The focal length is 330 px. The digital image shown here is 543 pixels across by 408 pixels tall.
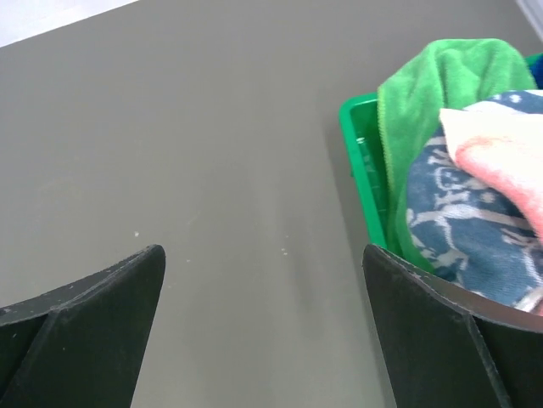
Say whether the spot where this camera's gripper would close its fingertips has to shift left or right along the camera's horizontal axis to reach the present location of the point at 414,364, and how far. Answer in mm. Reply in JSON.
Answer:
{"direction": "right", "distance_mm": 46}

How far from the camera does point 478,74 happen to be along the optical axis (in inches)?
11.45

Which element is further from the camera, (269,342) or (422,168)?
(269,342)

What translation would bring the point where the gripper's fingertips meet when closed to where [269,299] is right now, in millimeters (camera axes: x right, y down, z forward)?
(2, 76, 196)

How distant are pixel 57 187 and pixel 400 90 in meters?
0.444

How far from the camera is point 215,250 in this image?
37.4 centimetres

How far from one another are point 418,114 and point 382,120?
1.33 inches

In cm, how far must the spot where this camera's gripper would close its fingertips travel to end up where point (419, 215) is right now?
16.0

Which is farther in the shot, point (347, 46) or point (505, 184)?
point (347, 46)

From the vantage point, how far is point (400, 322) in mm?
108

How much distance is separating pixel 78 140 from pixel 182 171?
0.583 feet

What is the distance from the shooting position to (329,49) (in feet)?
1.424

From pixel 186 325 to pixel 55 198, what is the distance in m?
0.259

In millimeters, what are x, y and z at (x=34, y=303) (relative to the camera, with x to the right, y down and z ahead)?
(-59, 24, 82)

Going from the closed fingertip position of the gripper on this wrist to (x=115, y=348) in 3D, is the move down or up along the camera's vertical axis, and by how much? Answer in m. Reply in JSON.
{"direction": "down", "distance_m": 0.023}

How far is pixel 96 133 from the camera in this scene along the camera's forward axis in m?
0.465

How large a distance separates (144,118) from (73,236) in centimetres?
18.1

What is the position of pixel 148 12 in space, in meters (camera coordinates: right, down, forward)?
(-0.198, -0.311, 0.527)

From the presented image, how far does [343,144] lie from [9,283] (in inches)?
17.60

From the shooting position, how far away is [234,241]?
37.3 centimetres

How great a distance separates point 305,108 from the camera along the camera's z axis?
412 mm

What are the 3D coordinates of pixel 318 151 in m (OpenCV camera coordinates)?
(0.055, -0.064, 0.389)

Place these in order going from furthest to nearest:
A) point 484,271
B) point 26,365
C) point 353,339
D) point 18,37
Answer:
point 18,37, point 353,339, point 484,271, point 26,365

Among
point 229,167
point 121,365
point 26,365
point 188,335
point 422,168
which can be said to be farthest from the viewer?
point 229,167

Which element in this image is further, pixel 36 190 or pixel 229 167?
pixel 36 190

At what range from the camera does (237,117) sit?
16.81 inches

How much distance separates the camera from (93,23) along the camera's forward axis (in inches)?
21.43
